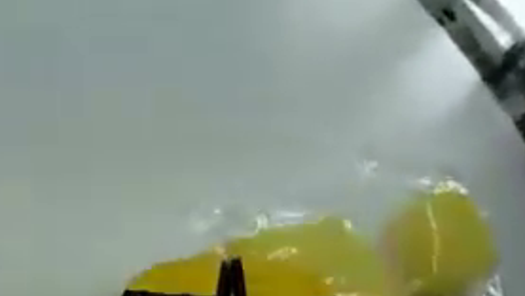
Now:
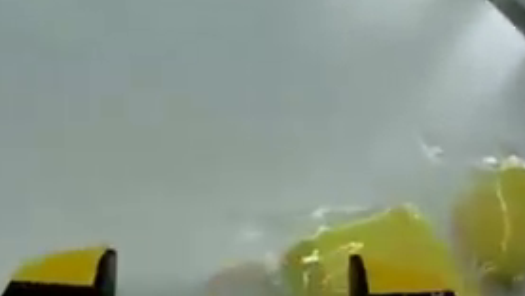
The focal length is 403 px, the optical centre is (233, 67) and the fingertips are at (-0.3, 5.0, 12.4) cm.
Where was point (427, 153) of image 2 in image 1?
[364, 167]
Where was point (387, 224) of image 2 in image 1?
[322, 232]
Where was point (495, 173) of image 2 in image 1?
[429, 194]
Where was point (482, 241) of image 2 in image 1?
[411, 259]
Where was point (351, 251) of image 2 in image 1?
[283, 255]
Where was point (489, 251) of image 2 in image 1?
[419, 269]
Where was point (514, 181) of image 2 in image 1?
[448, 203]
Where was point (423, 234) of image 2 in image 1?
[355, 245]
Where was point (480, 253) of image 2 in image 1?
[408, 270]
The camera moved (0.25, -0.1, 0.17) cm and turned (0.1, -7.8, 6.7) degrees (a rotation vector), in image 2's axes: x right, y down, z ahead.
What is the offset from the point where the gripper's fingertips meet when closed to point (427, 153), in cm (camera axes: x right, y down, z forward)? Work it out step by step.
Same point in image 1: (364, 167)
Lens distortion: too large to triangulate
Estimated depth ~ 25.5 cm
Right of the camera ~ 13.6 cm
Down from the camera ~ 6.0 cm
Offset = (right, down, depth) - fingertips = (13.6, 6.0, 25.5) - (-0.3, 5.0, 12.4) = (13.9, 1.0, 13.1) cm
Is that point where the fingertips would close? no
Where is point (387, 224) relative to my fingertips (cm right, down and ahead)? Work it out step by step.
Same point in image 1: (322, 232)
Lens distortion: too large to triangulate
Estimated depth ~ 14.2 cm
Right of the camera ~ 6.1 cm
Down from the camera ~ 6.2 cm
Offset = (right, down, depth) - fingertips = (6.1, 6.2, 14.2) - (-0.3, 5.0, 12.4) = (6.4, 1.2, 1.8) cm
Is that point where the fingertips would close? no
